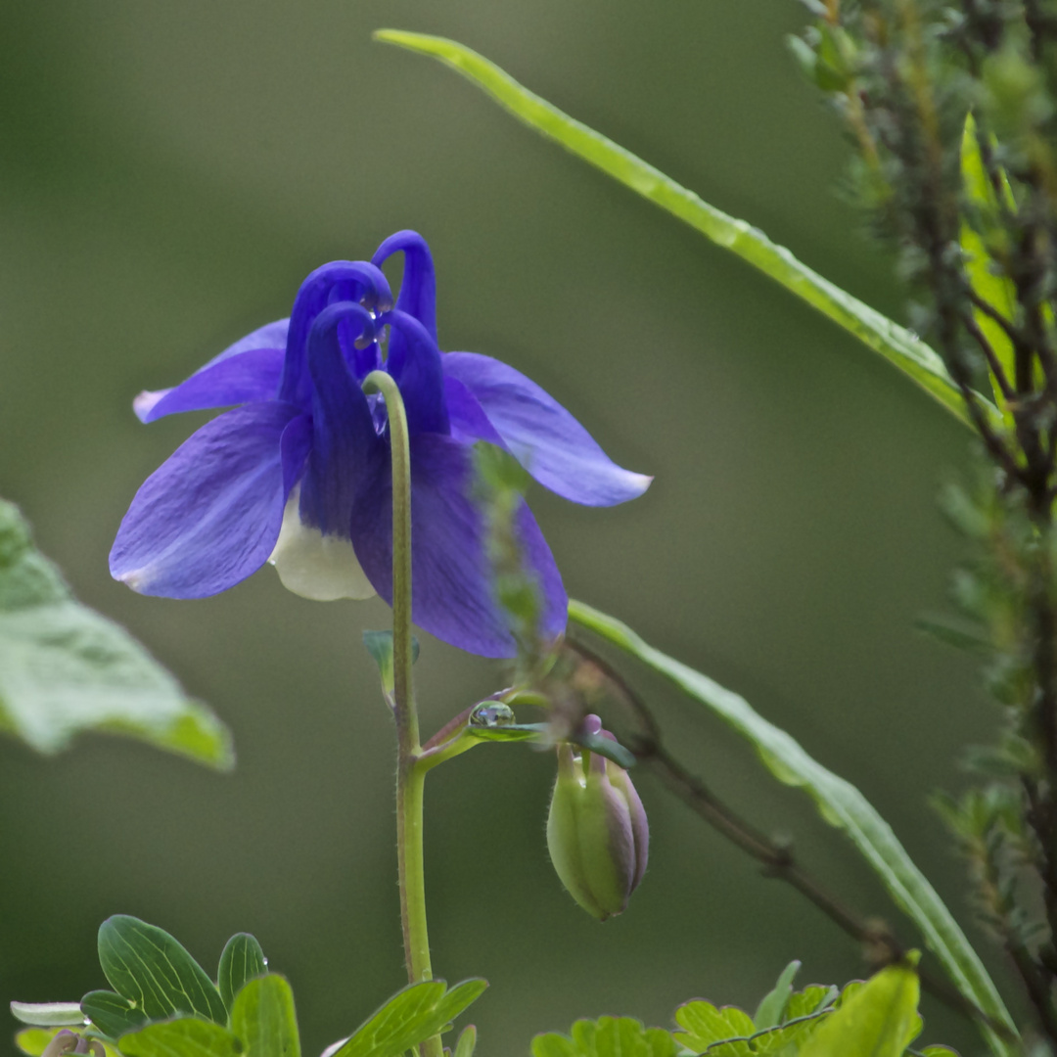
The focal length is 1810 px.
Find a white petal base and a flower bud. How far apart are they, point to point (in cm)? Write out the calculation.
White petal base: pixel (316, 560), depth ≈ 20.1 cm
Flower bud: pixel (597, 830), depth ≈ 18.8 cm
Difference across the image ≈ 4.2 cm
Depth difference = 20.1 - 18.8 = 1.3 cm
Total distance = √(difference across the image² + depth difference²) = √(4.2² + 1.3²) = 4.4 cm
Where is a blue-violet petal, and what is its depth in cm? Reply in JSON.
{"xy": [543, 433], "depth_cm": 21.1}
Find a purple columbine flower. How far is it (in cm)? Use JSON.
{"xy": [343, 460], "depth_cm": 19.8}
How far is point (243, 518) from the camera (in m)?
0.20
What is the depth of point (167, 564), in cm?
19.5
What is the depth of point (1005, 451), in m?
0.16
